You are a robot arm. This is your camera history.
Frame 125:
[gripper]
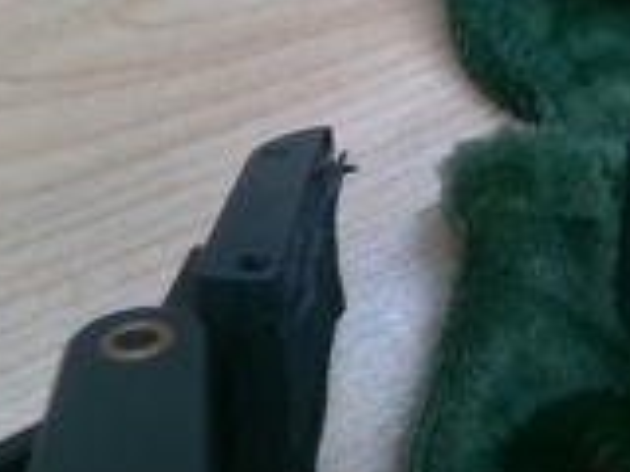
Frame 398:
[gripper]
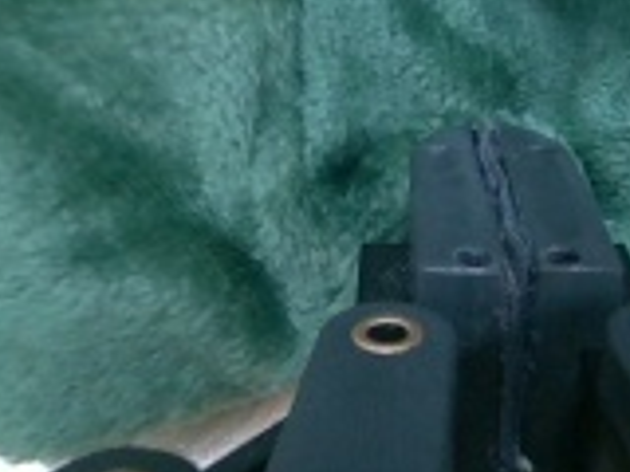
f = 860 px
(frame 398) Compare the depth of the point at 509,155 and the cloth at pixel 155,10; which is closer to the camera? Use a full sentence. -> Of the two, the point at 509,155 and the cloth at pixel 155,10, the one nearest the camera is the point at 509,155.
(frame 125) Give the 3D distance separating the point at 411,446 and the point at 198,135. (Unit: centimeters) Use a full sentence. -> The Euclidean distance from the point at 411,446 to the point at 198,135 measures 5.8 cm.
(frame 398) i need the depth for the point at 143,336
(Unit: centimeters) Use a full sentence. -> The range from the camera to the point at 143,336 is 10.9 cm.
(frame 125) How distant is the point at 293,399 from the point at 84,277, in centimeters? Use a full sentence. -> distance from the point at 84,277 to the point at 293,399 is roughly 5.8 cm
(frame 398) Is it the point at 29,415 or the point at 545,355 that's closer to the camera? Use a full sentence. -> Checking the point at 29,415 against the point at 545,355, the one with less depth is the point at 545,355.
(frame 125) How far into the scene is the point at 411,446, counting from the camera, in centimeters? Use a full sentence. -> From where the picture was taken, the point at 411,446 is about 11.4 cm away.
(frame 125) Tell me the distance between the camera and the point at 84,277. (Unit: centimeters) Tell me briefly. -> The depth at the point at 84,277 is 12.9 cm.
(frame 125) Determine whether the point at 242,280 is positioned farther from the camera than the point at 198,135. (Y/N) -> N.
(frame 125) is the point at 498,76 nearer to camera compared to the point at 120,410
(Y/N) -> N.
